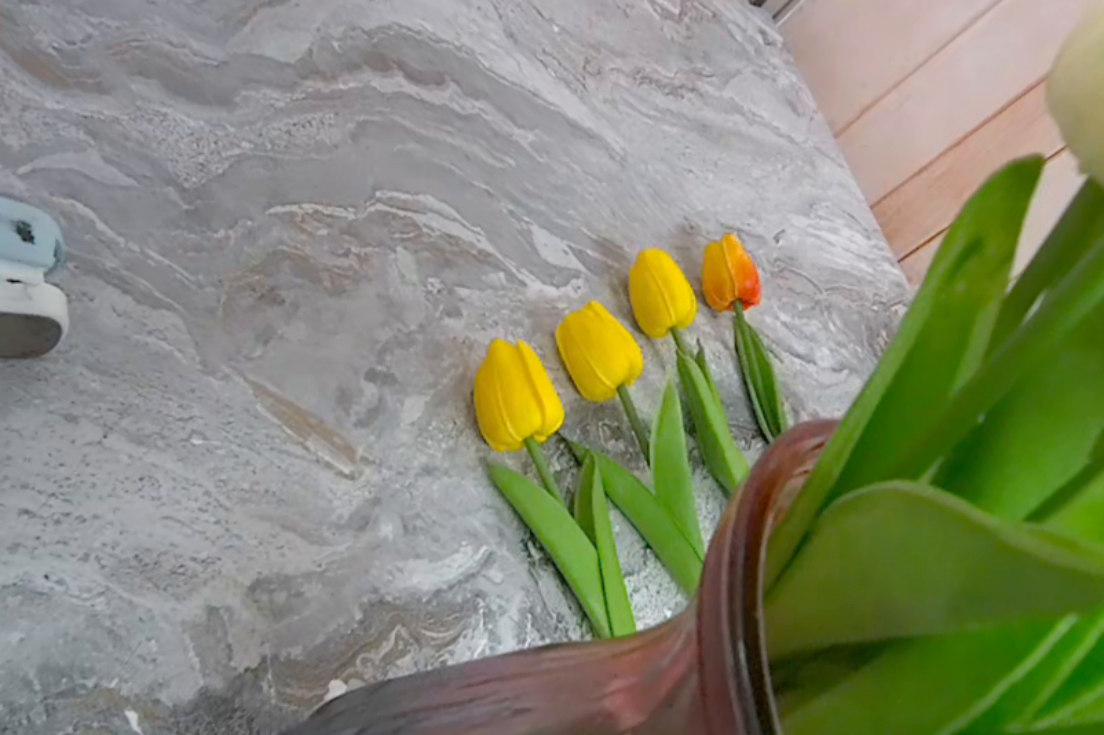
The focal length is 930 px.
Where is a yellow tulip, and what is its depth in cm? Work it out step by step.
Position in the image: (512, 391)
Edge pixels: (490, 346), (531, 441)
Span in the image = √((531 − 490)² + (441 − 346)²) = 103 px
Actual span ≈ 4.2 cm
Distance from the camera = focal length × actual span ÷ span in the image = 930 × 4.2 ÷ 103 = 37.9 cm
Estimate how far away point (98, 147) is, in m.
0.331
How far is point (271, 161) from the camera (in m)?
0.382
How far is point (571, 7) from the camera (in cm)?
59.2
